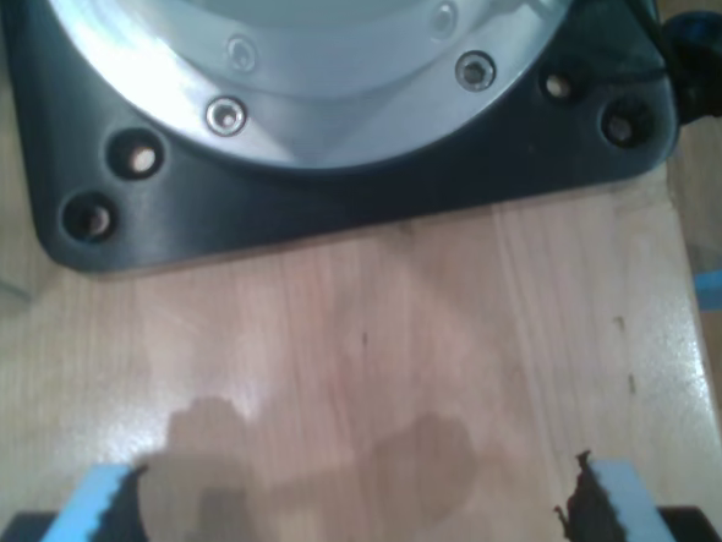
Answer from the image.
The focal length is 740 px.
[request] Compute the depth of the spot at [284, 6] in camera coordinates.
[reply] roughly 0.095 metres
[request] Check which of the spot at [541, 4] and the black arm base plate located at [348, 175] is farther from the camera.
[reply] the black arm base plate located at [348, 175]
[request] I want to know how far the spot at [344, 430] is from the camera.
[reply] roughly 0.172 metres
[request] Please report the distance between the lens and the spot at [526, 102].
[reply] roughly 0.158 metres
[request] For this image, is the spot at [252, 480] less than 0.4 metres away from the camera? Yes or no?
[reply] yes
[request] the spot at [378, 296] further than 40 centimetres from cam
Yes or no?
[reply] no
